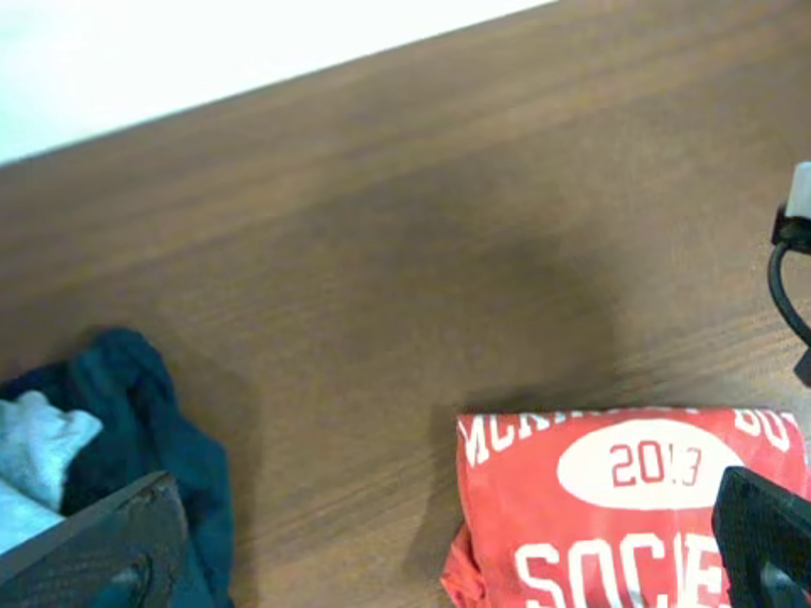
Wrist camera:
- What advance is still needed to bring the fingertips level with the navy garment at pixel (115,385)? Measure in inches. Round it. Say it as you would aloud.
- ten inches
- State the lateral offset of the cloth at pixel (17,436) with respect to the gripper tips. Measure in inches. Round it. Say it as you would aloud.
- left by eleven inches
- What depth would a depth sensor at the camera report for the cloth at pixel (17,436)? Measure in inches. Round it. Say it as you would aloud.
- fourteen inches
